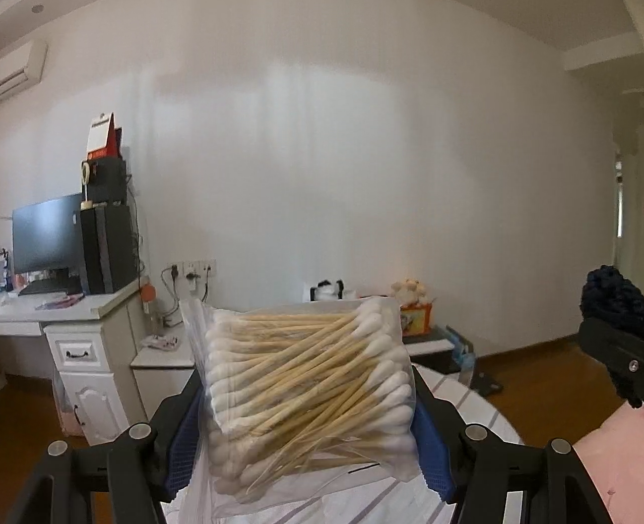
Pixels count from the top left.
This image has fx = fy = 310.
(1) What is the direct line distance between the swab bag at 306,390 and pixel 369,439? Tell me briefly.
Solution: Pixel 369,439 lies at a distance from the swab bag at 306,390 of about 0.03 meters.
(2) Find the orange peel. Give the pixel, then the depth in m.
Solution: I don't see an orange peel.
